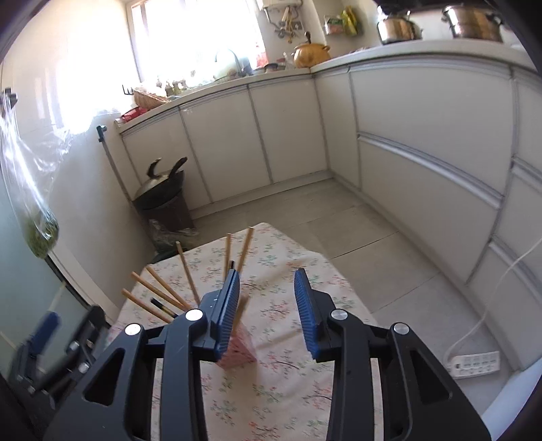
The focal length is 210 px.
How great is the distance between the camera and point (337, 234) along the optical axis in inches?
36.64

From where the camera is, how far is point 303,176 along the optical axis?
1.345m

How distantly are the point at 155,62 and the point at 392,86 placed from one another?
1766 millimetres

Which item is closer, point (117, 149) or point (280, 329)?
point (280, 329)

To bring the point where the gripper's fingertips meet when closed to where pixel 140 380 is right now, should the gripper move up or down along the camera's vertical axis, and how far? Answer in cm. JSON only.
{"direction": "down", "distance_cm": 1.7}

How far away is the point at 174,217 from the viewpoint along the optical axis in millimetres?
1031

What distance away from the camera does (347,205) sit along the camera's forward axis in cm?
109.3

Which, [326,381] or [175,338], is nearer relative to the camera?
[175,338]

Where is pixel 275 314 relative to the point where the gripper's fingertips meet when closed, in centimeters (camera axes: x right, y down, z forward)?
(1.5, 14.2, 25.5)

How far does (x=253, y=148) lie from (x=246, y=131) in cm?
11.2

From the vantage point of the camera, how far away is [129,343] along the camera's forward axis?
56 millimetres

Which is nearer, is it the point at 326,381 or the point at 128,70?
the point at 326,381

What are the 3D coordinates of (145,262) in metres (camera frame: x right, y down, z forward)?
(-0.642, 0.199, 0.956)

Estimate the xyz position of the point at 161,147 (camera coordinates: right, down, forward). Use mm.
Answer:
(-616, -447, 1042)

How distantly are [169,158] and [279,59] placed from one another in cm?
115.1

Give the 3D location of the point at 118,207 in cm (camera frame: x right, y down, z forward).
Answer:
(-72.8, -8.2, 83.1)

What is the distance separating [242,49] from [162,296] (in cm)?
178.4

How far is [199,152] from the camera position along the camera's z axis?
3.665 feet

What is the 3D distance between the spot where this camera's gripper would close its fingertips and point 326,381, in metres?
0.261

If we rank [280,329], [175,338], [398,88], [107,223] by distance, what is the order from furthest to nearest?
[107,223]
[398,88]
[280,329]
[175,338]

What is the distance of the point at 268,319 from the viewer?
0.379 meters

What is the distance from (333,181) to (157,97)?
49.67 inches

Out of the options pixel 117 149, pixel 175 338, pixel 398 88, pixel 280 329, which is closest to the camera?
pixel 175 338

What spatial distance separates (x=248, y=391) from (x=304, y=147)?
125.9cm

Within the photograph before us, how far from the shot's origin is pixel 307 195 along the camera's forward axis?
1286 millimetres

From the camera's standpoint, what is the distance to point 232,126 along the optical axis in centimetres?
107.9

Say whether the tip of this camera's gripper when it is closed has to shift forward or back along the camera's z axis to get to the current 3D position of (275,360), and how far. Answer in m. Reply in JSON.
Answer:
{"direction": "forward", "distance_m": 0.175}
